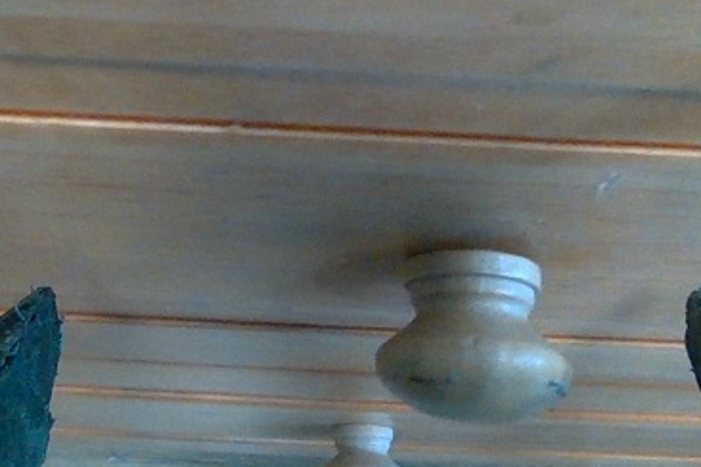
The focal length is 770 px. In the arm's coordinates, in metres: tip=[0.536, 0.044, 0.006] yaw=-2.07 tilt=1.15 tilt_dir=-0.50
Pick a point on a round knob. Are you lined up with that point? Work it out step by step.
Round knob: pixel (470, 335)
Going straight down, the gripper lands at: (358, 308)
Error right in the image ≈ 0.013 m
Error up in the image ≈ -0.005 m
Image right, in the arm's axes = (cos(yaw), sin(yaw)) = (cos(-2.07), sin(-2.07)) = (-0.479, -0.878)
Image up, in the arm's axes = (-sin(yaw), cos(yaw)) = (0.878, -0.479)
Move = error right × image right + error up × image up = 0.013 × (-0.479, -0.878) + (-0.005) × (0.878, -0.479) = (-0.011, -0.009) m
Goal = tip + move = (0.536, 0.044) + (-0.011, -0.009) = (0.525, 0.035) m
Distance to move = √((-0.011)² + (-0.009)²) = 0.014 m
Lined up (within 0.02 m)? 0.014 < 0.02, so yes
